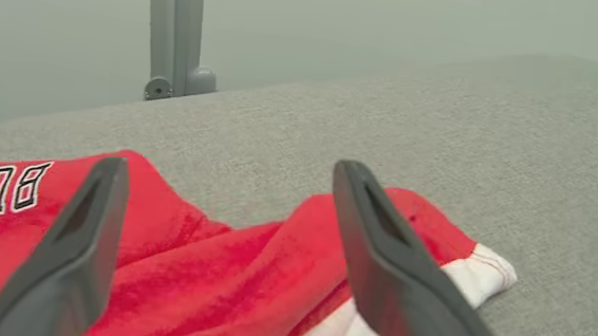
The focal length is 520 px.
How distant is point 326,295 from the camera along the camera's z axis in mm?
193

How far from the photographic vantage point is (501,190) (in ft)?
1.108

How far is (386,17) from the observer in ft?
2.645

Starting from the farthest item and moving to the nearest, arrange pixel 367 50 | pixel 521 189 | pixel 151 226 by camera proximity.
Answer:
pixel 367 50 > pixel 521 189 > pixel 151 226

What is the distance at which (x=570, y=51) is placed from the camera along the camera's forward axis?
1066 millimetres

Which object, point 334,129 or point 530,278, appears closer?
point 530,278

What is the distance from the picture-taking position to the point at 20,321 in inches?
2.53

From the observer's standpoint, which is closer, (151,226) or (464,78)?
(151,226)

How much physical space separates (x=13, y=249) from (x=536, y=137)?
0.366m

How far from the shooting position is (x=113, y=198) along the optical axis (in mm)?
90

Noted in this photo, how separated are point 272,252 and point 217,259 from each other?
2.1 cm

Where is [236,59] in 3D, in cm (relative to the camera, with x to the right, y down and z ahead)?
(-8.8, -15.5, 72.4)

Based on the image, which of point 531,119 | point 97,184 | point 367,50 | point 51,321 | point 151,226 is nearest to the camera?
point 51,321

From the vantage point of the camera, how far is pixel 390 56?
85.6 cm

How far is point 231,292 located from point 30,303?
0.116 meters

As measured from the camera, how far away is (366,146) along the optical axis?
0.357 metres

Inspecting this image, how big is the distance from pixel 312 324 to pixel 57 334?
0.460 ft

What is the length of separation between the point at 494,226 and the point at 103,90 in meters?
0.509

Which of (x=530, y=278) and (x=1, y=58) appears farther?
(x=1, y=58)

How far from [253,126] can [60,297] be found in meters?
0.295

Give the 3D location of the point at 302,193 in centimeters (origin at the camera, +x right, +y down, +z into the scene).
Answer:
(0.2, 1.4, 29.9)

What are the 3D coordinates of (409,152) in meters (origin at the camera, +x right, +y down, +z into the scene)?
(0.072, -0.011, 0.359)

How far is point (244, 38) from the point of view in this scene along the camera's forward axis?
71.0cm
